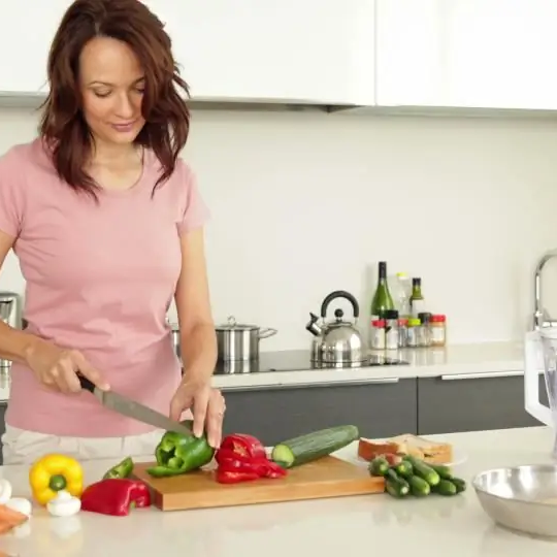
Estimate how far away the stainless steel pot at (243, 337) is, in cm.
361.1
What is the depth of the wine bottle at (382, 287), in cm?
402.0
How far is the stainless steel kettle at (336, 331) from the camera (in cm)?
366.2
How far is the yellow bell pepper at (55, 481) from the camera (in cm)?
177.6
